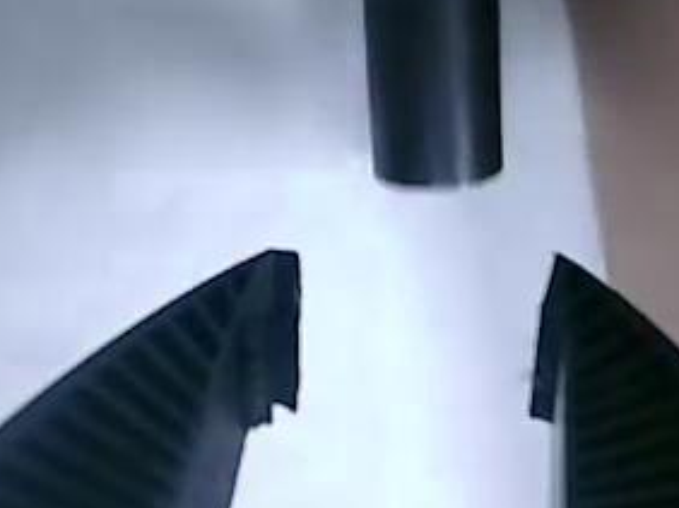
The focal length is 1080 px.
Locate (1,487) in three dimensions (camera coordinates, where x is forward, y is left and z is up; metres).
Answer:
(0.096, 0.029, -0.020)

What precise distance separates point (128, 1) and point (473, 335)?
0.070 meters

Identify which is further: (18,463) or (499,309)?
(499,309)

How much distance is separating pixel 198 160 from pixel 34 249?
0.082ft

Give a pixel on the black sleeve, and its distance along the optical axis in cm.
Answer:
(434,44), 13.2 cm

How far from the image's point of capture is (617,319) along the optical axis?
0.120 metres

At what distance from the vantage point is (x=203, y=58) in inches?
5.67

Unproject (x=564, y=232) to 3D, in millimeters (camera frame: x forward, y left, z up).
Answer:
(162, -34, 3)

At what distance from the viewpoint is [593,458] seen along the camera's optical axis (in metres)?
0.098

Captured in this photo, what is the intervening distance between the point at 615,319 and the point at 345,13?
0.056 metres

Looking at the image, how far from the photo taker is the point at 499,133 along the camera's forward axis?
0.141 meters

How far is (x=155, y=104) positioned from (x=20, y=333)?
0.119 feet

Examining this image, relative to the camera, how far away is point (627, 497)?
0.094 metres

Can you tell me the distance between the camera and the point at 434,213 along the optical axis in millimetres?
157

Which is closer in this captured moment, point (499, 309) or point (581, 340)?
point (581, 340)

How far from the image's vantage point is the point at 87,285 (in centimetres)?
15.1

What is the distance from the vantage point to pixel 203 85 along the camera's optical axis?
0.145 meters
